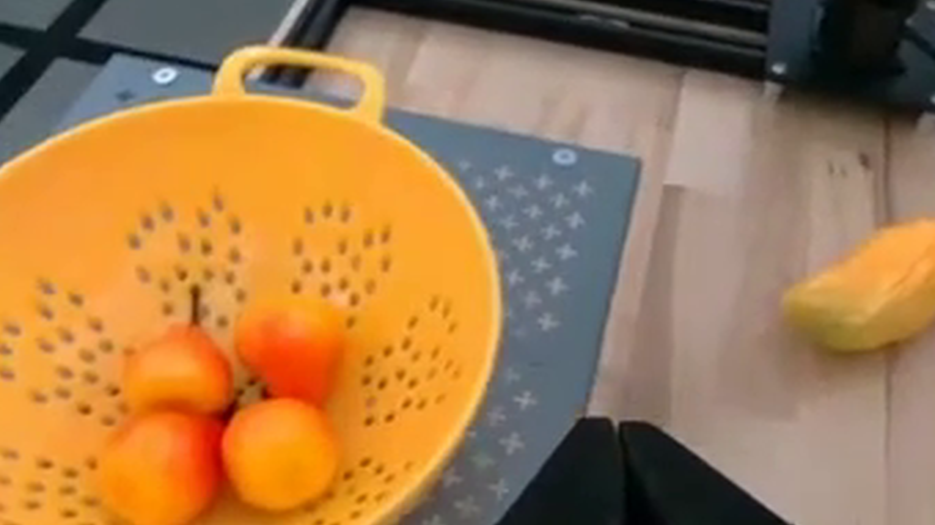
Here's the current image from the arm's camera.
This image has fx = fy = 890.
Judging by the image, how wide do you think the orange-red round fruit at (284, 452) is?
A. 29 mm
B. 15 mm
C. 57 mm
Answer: A.
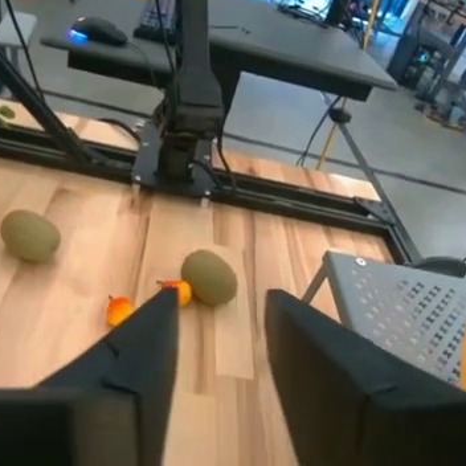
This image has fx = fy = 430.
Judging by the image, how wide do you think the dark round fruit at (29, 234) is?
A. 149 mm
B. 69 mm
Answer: B.
